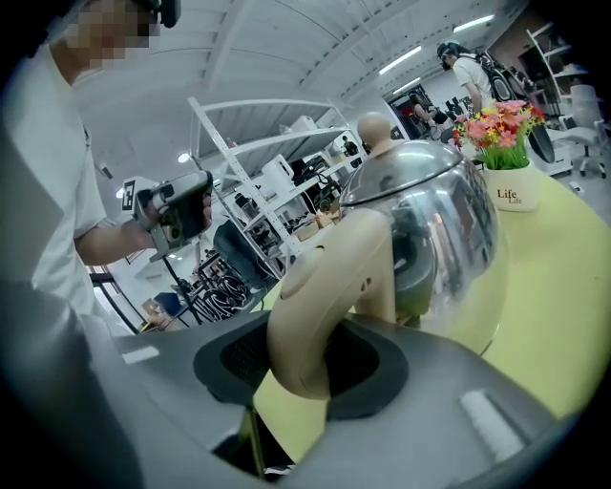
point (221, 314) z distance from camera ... 154.5 cm
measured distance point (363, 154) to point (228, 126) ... 180.8 cm
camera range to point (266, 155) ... 119.3 cm
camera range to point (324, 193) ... 171.8 cm
